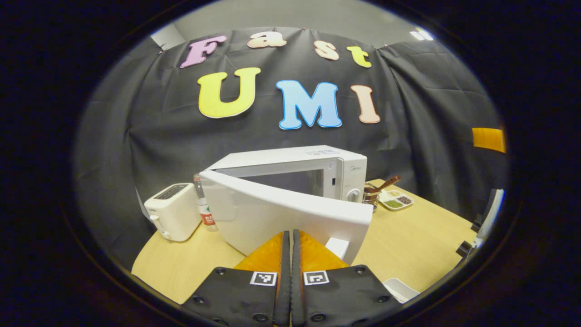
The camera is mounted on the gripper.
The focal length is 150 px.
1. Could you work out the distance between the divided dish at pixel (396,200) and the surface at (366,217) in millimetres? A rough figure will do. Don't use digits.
five hundred ninety-five millimetres
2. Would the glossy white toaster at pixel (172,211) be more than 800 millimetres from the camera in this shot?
no
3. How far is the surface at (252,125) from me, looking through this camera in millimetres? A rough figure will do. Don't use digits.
six hundred seventy-five millimetres
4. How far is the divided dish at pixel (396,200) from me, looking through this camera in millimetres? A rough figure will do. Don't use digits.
five hundred twenty-one millimetres
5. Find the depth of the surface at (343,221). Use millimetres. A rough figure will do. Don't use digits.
one hundred seventeen millimetres
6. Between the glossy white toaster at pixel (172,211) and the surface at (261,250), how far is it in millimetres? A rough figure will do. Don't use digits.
four hundred twenty-nine millimetres
